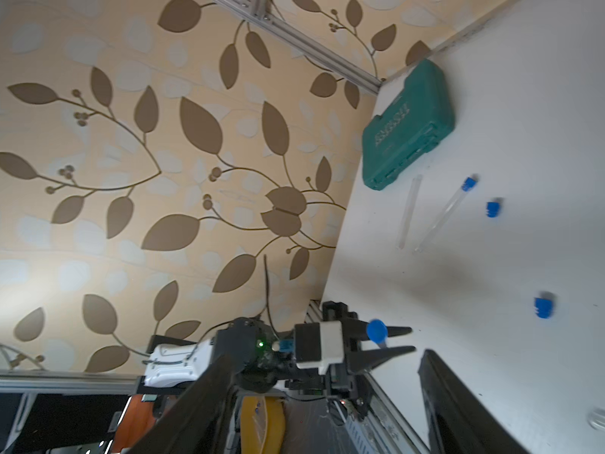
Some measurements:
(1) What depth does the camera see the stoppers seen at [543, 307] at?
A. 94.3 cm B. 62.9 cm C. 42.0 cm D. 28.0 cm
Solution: D. 28.0 cm
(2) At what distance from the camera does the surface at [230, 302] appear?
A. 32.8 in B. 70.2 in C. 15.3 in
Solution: A. 32.8 in
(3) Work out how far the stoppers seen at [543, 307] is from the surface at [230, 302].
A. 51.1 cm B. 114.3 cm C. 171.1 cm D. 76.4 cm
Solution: D. 76.4 cm
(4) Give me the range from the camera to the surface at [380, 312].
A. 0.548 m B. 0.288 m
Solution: A. 0.548 m
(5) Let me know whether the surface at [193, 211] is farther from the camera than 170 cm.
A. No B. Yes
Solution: A. No
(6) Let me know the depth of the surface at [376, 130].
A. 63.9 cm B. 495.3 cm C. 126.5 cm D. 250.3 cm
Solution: A. 63.9 cm
